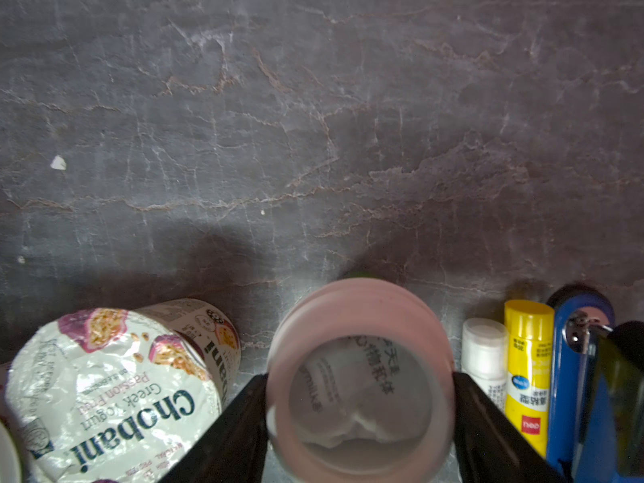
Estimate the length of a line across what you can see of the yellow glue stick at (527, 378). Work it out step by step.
Physical span ~ 2.3 cm
Edges: (509, 378), (550, 380)
Span in the image = sqrt((550 - 509)**2 + (380 - 378)**2) = 41 px
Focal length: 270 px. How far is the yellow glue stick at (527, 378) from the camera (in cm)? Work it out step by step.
Distance = focal length * physical span / span in the image = 270 * 2.3 / 41 = 15.1 cm
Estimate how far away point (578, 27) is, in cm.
15.9
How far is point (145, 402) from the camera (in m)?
0.12
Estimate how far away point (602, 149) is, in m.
0.17
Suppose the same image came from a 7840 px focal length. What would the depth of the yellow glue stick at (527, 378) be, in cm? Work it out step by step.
Distance = focal length * physical span / span in the image = 7840 * 2.3 / 41 = 439.8 cm
